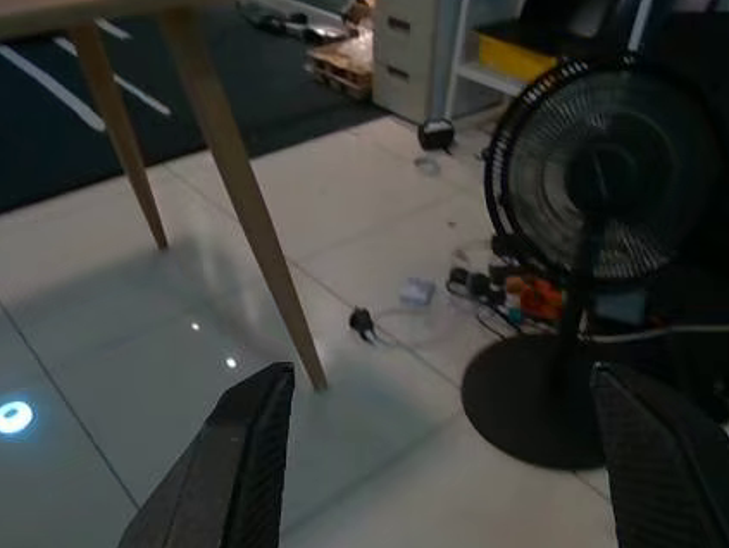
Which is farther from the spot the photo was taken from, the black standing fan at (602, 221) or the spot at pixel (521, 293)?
spot at pixel (521, 293)
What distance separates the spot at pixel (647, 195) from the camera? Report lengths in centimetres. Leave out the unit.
91.9
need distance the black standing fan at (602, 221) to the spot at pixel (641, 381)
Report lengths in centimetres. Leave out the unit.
90.1
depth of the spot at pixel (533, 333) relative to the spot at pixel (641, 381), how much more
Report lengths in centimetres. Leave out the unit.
121.8
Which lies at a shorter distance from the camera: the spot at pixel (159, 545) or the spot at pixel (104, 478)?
spot at pixel (159, 545)
